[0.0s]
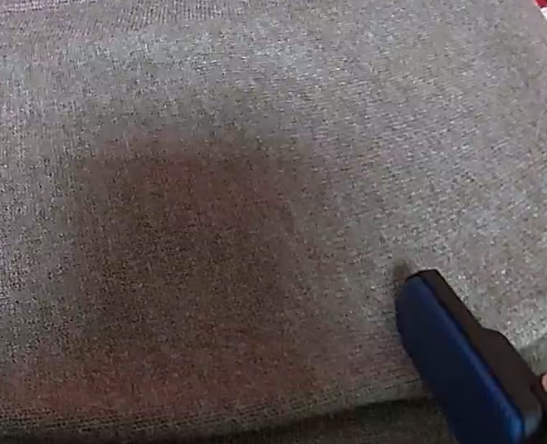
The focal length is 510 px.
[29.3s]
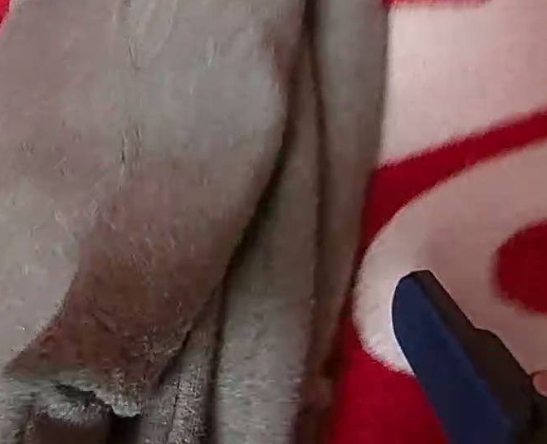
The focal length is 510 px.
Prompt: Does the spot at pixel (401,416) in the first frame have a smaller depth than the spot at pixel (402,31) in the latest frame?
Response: yep

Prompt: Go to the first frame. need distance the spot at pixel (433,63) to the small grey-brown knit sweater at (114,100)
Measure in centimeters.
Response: approx. 10.7 centimeters

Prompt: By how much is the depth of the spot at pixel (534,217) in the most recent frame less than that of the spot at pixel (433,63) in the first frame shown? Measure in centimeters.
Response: 4.6 centimeters

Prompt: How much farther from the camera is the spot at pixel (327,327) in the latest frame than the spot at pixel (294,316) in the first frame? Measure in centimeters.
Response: 2.8 centimeters

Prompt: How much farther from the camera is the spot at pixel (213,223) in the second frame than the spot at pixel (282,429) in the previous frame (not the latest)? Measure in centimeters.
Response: 3.1 centimeters

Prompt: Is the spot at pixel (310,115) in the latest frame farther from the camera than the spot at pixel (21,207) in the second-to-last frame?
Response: yep

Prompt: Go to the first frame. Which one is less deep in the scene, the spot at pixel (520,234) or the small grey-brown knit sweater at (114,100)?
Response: the spot at pixel (520,234)

